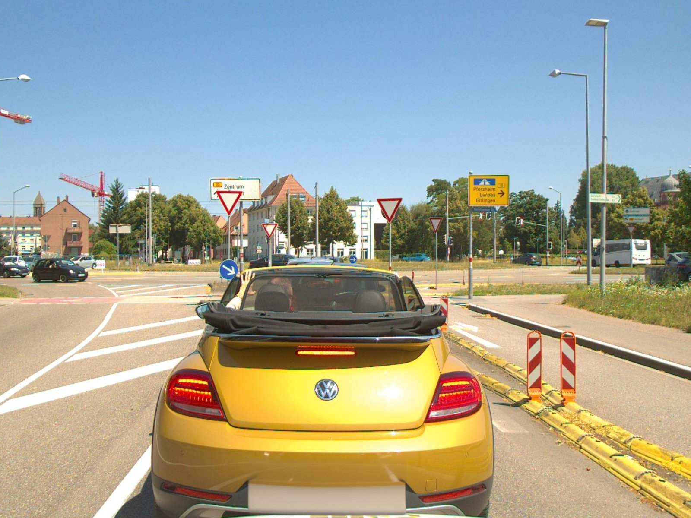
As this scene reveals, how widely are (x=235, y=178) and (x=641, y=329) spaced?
15.6m

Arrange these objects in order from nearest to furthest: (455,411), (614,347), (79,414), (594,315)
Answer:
(455,411), (79,414), (614,347), (594,315)

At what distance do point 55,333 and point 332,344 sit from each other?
13.0m

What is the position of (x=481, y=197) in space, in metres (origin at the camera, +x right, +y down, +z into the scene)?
(5.01, -2.15, 25.89)

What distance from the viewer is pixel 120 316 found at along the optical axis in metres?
18.5

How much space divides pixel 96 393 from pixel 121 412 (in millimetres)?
1244

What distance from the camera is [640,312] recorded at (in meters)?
16.0

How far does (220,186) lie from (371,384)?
22594 mm

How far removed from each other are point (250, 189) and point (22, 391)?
17762mm

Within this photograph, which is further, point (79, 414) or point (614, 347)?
point (614, 347)

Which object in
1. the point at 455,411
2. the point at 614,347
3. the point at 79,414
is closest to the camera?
the point at 455,411

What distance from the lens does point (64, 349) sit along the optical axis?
470 inches

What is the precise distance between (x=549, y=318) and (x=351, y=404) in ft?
46.3

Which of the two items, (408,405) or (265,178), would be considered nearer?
(408,405)

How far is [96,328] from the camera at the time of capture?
15.6 metres

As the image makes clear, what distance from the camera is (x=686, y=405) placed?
24.7 ft

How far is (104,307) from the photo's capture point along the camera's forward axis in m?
22.0

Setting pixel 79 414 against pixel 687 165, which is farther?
pixel 687 165

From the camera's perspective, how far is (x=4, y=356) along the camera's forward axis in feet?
36.6

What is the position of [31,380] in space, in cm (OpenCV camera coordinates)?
(-402, 148, 884)

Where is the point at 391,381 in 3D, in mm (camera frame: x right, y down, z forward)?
(220, 557, 3324)

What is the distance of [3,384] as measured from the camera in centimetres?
865

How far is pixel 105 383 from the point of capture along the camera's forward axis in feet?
27.9
